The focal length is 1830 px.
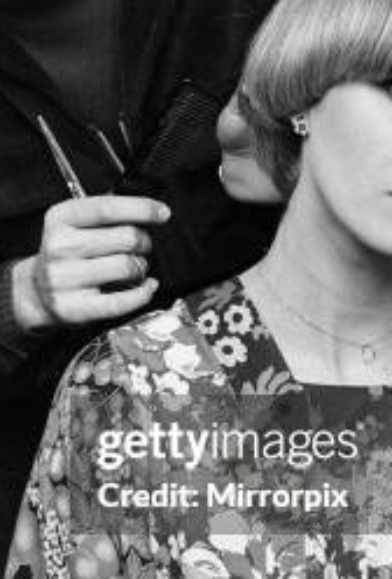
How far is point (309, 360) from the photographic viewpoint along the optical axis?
156cm

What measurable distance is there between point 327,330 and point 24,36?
0.54m

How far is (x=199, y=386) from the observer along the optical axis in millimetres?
1559

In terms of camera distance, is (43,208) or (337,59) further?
(43,208)

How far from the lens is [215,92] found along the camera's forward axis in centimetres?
196

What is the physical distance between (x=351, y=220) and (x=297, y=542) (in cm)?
27

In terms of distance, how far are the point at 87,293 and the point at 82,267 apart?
0.02 metres

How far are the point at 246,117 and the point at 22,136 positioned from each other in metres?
0.36

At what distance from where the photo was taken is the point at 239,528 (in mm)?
1517

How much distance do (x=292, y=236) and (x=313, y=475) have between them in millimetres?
202

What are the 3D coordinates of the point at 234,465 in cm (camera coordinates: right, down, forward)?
(3, 15, 154)

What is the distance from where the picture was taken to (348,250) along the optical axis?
1521 mm

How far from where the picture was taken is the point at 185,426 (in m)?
1.55

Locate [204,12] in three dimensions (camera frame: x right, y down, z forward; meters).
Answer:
(0.01, -0.30, 1.96)

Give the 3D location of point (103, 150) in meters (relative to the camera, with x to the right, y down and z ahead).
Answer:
(-0.10, -0.14, 1.90)

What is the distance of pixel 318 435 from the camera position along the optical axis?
155 centimetres

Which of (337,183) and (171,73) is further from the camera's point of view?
(171,73)

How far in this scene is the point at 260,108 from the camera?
1.55m

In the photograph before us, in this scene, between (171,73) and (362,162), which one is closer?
(362,162)

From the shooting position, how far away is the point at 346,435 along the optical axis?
1553 mm
